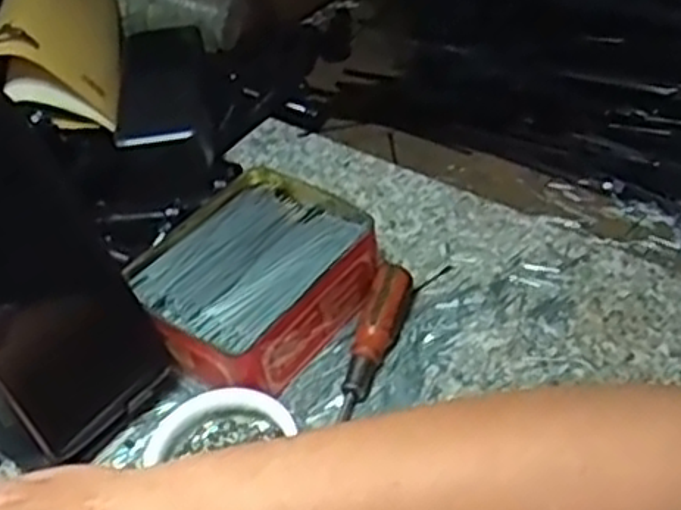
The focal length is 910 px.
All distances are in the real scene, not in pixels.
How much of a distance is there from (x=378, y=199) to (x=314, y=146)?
0.078 metres

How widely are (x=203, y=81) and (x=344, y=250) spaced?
0.684 feet

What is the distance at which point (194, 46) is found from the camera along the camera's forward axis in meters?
0.636

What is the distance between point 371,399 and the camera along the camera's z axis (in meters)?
0.486

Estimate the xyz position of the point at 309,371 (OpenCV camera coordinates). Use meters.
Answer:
(-0.017, 0.064, 0.507)

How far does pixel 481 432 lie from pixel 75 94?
0.382 m

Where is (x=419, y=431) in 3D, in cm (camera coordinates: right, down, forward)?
(2.9, 6.5, 33.5)

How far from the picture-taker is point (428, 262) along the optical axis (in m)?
0.556

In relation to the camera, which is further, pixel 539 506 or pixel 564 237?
pixel 564 237

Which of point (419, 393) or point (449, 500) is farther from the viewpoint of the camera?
point (419, 393)

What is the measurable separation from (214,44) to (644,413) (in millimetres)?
519

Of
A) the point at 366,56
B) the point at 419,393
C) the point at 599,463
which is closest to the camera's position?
the point at 599,463

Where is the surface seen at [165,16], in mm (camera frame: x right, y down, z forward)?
(-139, -190, 724)

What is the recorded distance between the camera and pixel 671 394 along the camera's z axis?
0.325 meters

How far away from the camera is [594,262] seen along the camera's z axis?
1.753ft

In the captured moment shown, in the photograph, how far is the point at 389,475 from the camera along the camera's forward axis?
326mm

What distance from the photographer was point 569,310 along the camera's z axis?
0.511 meters

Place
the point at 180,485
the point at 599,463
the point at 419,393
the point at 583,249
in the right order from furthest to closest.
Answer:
1. the point at 583,249
2. the point at 419,393
3. the point at 180,485
4. the point at 599,463

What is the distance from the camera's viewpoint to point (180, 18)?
722 millimetres

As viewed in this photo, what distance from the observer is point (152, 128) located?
57.2 centimetres

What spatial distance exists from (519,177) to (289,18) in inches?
11.15

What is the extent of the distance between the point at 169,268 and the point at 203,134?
0.114 metres

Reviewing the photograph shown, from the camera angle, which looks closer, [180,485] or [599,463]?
[599,463]
